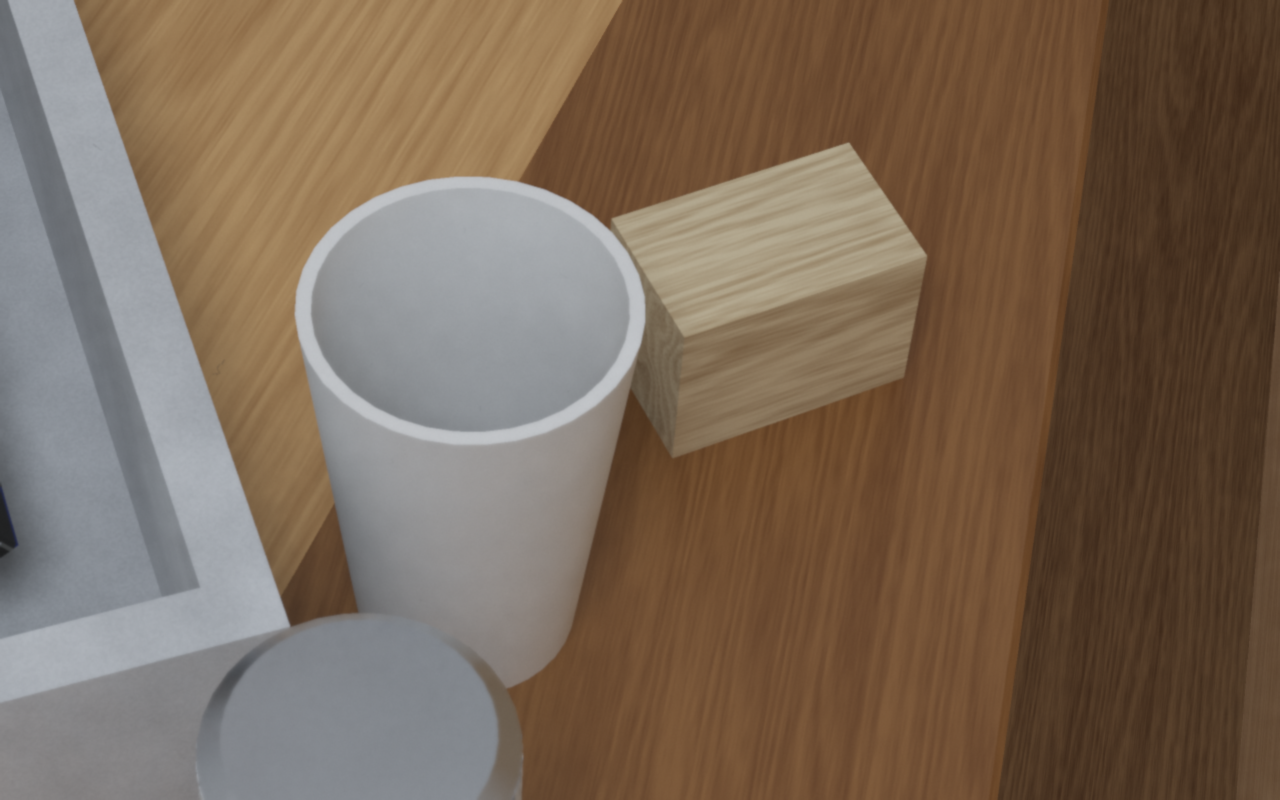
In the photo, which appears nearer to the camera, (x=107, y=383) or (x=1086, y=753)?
(x=107, y=383)

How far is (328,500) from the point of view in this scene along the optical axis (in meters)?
0.686

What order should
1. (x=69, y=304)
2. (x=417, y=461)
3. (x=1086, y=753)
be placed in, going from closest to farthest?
(x=417, y=461) < (x=69, y=304) < (x=1086, y=753)

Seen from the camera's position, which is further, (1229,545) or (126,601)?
(1229,545)

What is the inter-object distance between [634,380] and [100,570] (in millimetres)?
131

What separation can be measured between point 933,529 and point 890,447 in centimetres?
2.5

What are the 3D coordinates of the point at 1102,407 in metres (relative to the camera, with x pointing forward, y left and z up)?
(1.874, -0.285, -0.005)

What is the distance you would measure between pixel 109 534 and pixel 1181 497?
4.078 feet

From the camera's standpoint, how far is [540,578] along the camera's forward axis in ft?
2.042

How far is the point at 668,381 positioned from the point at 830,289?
0.138 feet

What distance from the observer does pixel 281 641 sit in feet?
1.648

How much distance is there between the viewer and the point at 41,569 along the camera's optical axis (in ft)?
2.188

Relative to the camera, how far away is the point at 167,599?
57.7 centimetres

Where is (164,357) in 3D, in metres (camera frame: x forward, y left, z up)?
(0.613, 0.096, 0.009)

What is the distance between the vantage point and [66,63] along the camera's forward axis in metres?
0.663

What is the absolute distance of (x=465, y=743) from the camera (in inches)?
19.38

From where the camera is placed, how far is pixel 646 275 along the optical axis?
2.215 ft
